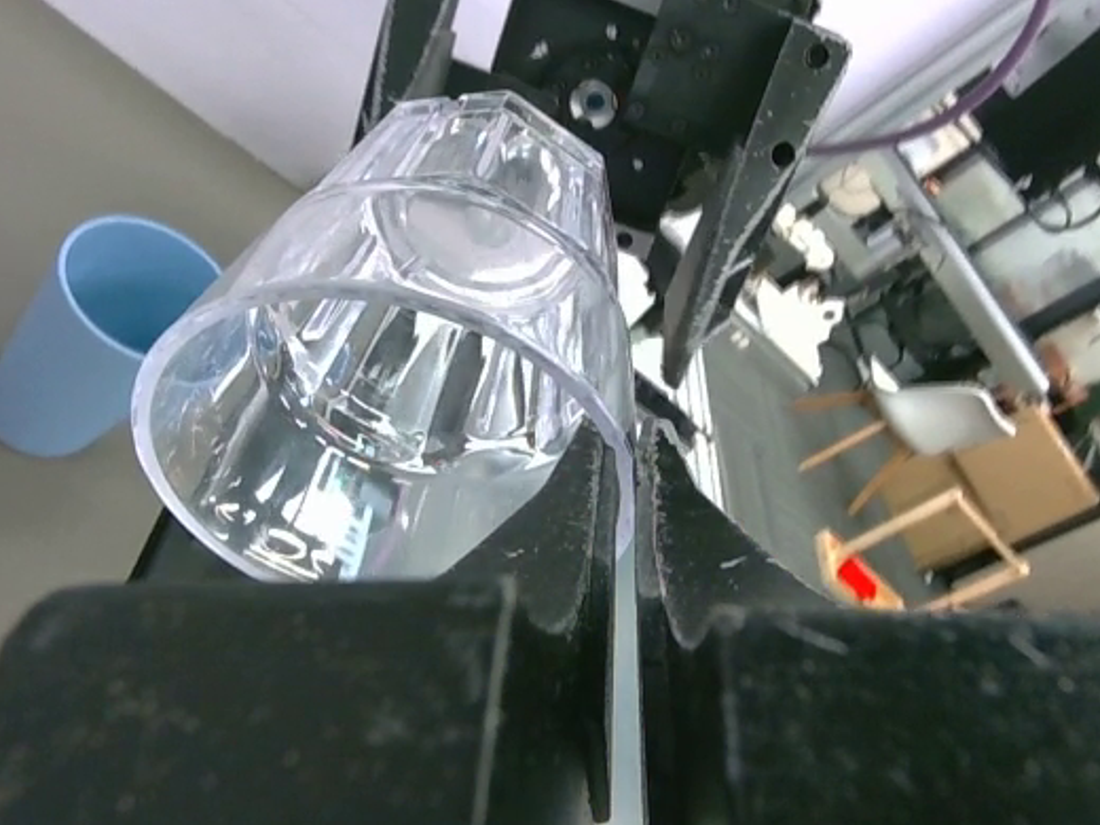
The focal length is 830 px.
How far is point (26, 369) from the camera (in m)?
0.408
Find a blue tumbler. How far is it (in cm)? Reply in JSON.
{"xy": [127, 276], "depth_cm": 44.3}
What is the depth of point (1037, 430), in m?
3.834
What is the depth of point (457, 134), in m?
0.169
